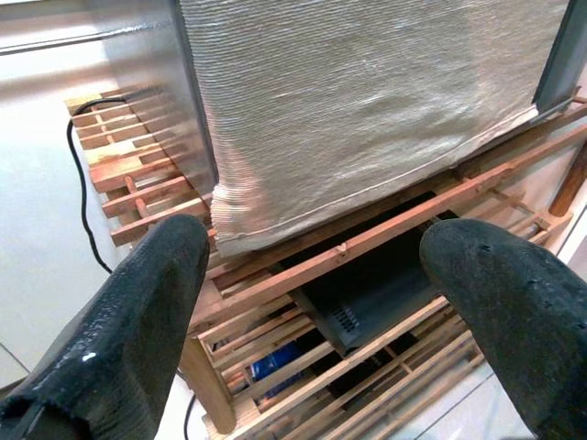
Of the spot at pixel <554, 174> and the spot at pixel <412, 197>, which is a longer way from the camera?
the spot at pixel <554, 174>
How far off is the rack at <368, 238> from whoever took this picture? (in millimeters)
approximately 290 millimetres
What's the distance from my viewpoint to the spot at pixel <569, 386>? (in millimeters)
approximately 59 millimetres
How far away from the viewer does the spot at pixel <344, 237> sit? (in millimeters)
approximately 301 millimetres
